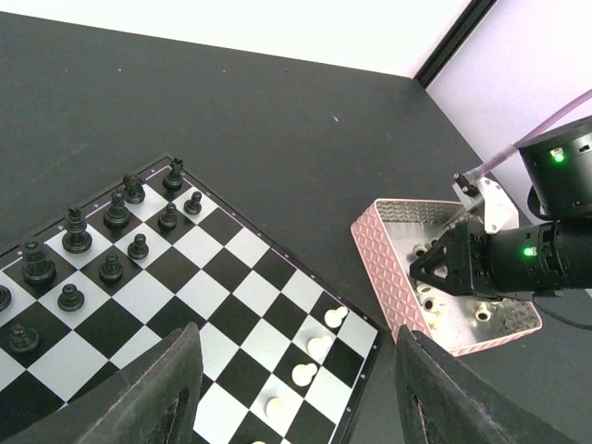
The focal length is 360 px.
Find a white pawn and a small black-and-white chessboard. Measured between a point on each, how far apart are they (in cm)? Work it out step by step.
White pawn: pixel (334, 316), depth: about 32.0 cm
Small black-and-white chessboard: pixel (213, 272), depth: about 30.5 cm
Difference in the image plane: about 11.1 cm
Depth difference = 32.0 - 30.5 = 1.5 cm
Total distance = sqrt(difference in the image plane^2 + depth difference^2) = sqrt(11.1^2 + 1.5^2) = 11.2 cm
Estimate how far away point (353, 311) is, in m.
0.341
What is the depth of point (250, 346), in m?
0.281
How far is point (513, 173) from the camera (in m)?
0.683
